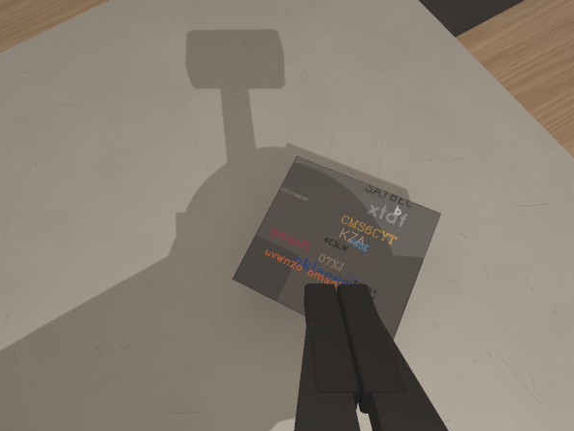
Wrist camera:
<question>Quick check: how far is pixel column 493, row 113 from the box @ column 337, row 241? No need to be exact.</question>
<answer>approx. 15 centimetres</answer>
<question>Which is the closer of the two, the box @ column 337, row 241 or pixel column 248, row 179?</question>
<answer>the box @ column 337, row 241</answer>
<question>what is distance of pixel column 493, row 113 to the camera
No need to be exact.</question>
<answer>approx. 21 centimetres</answer>
